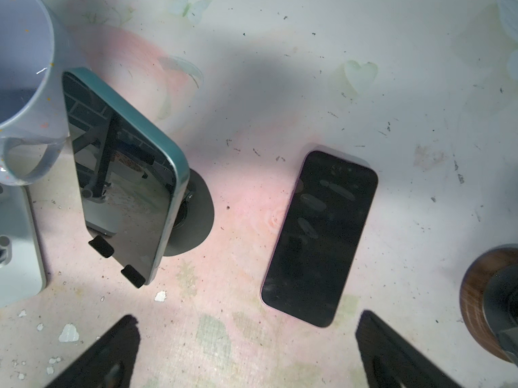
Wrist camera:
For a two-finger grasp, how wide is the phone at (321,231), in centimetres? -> 6.9
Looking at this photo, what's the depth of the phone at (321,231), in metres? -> 0.216
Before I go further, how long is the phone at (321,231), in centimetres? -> 14.4
